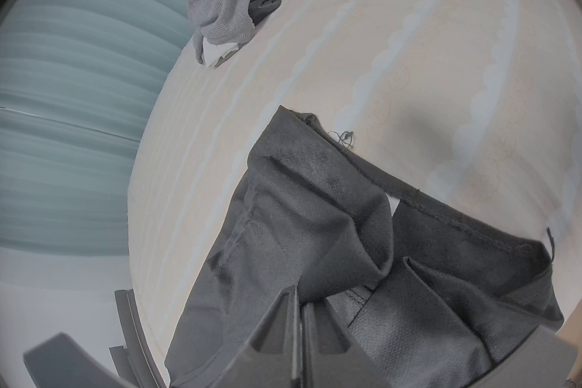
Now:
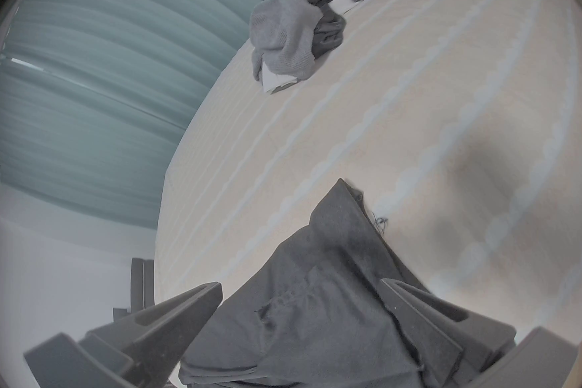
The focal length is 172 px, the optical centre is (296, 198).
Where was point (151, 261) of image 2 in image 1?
[131, 290]
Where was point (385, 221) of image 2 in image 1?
[351, 135]
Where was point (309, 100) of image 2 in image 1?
[251, 58]
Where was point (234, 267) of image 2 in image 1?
[197, 255]
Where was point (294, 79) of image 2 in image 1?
[235, 45]
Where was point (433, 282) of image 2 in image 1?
[430, 184]
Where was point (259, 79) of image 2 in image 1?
[202, 60]
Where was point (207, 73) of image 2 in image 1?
[155, 79]
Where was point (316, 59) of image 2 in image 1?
[256, 24]
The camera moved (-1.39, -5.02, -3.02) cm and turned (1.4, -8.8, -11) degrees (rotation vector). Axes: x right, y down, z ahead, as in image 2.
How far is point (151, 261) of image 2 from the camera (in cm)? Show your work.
Match in image 1: (131, 290)
Lens distortion: too large to triangulate
Estimated depth ≈ 176.1 cm
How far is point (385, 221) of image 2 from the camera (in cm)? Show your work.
Match in image 1: (351, 135)
Lens distortion: too large to triangulate
Estimated depth ≈ 13.3 cm
